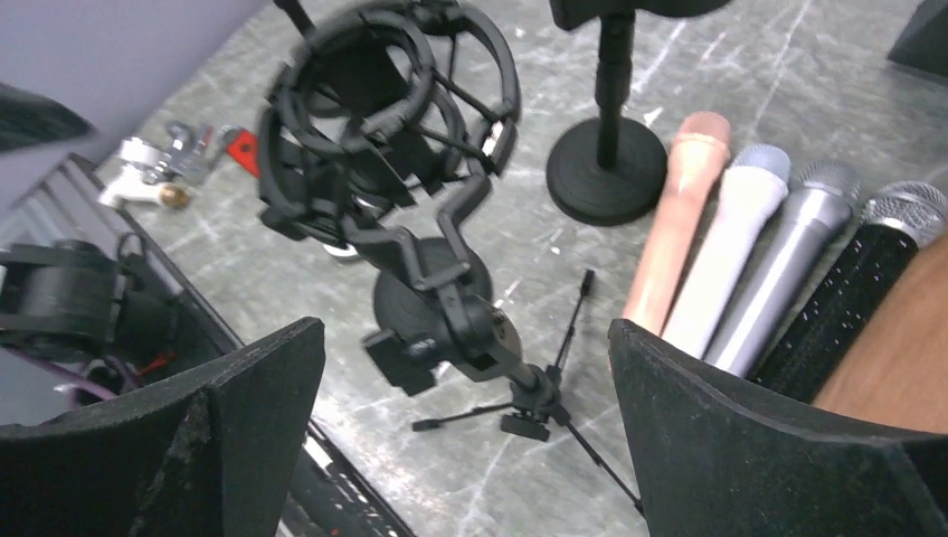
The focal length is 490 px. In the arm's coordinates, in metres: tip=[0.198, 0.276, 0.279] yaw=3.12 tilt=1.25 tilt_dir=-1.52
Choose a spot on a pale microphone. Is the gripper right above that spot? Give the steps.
Pale microphone: at (751, 195)
Going straight down, the gripper lands at: (548, 406)
Offset right in the picture ≈ 0.170 m
Offset up in the picture ≈ 0.154 m
Picture right, in the arm's axes = (cos(yaw), sin(yaw)) = (cos(3.12), sin(3.12)) = (-1.000, 0.022)
Picture up, in the arm's axes = (-sin(yaw), cos(yaw)) = (-0.022, -1.000)
Move = offset right × picture right + offset up × picture up = 0.170 × (-1.000, 0.022) + 0.154 × (-0.022, -1.000) = (-0.173, -0.150) m
Target = tip + move = (0.198, 0.276) + (-0.173, -0.150) = (0.025, 0.126) m
Distance to move = √((-0.173)² + (-0.150)²) = 0.229 m
Lined up (within 0.02 m)? 0.229 ≥ 0.02, so no
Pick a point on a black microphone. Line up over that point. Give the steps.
Black microphone: at (903, 213)
Going straight down, the gripper lands at: (548, 406)
Offset right in the picture ≈ 0.266 m
Offset up in the picture ≈ 0.127 m
Picture right, in the arm's axes = (cos(yaw), sin(yaw)) = (cos(3.12), sin(3.12)) = (-1.000, 0.022)
Picture up, in the arm's axes = (-sin(yaw), cos(yaw)) = (-0.022, -1.000)
Move = offset right × picture right + offset up × picture up = 0.266 × (-1.000, 0.022) + 0.127 × (-0.022, -1.000) = (-0.269, -0.121) m
Target = tip + move = (0.198, 0.276) + (-0.269, -0.121) = (-0.071, 0.155) m
Distance to move = √((-0.269)² + (-0.121)²) = 0.295 m
Already lined up (within 0.02 m)? 0.295 ≥ 0.02, so no
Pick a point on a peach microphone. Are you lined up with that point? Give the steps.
Peach microphone: at (699, 156)
Going straight down, the gripper lands at: (548, 406)
Offset right in the picture ≈ 0.137 m
Offset up in the picture ≈ 0.194 m
Picture right, in the arm's axes = (cos(yaw), sin(yaw)) = (cos(3.12), sin(3.12)) = (-1.000, 0.022)
Picture up, in the arm's axes = (-sin(yaw), cos(yaw)) = (-0.022, -1.000)
Move = offset right × picture right + offset up × picture up = 0.137 × (-1.000, 0.022) + 0.194 × (-0.022, -1.000) = (-0.141, -0.191) m
Target = tip + move = (0.198, 0.276) + (-0.141, -0.191) = (0.057, 0.085) m
Distance to move = √((-0.141)² + (-0.191)²) = 0.237 m
Lined up (within 0.02 m)? 0.237 ≥ 0.02, so no
